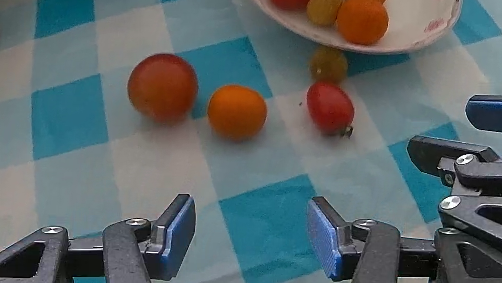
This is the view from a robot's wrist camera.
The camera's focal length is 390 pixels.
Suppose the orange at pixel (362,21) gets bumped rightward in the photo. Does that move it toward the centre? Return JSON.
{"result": "no"}
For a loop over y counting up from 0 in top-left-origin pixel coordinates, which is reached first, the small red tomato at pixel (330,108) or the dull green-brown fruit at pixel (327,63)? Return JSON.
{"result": "the dull green-brown fruit"}
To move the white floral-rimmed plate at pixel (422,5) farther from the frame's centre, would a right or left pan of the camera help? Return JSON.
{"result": "left"}
